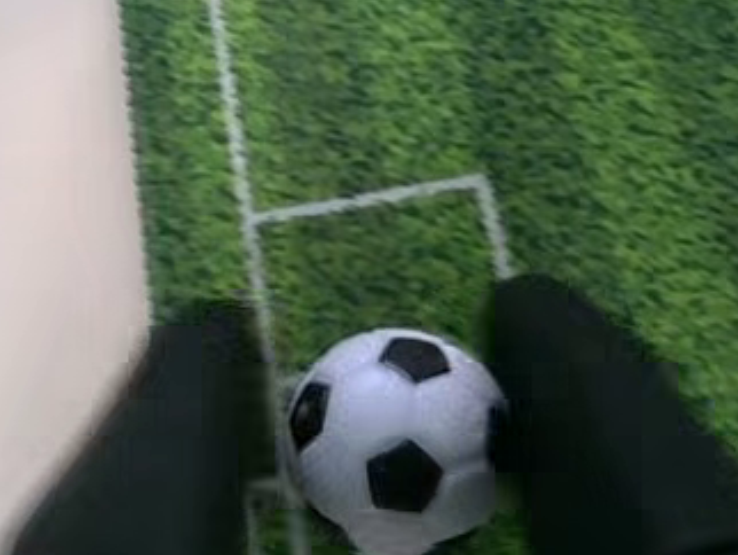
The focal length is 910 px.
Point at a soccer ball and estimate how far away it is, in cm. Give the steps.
Pixel: (397, 411)
Edge pixels: (319, 361), (484, 520)
Size in pixels = sqrt((484 - 319)^2 + (520 - 361)^2) = 229 px
True size: about 2.1 cm
Distance from the camera = focal length * true size / size in pixels = 910 * 2.1 / 229 = 8.3 cm
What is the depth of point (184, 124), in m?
0.114
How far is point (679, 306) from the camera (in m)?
0.105
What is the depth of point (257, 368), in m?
0.104
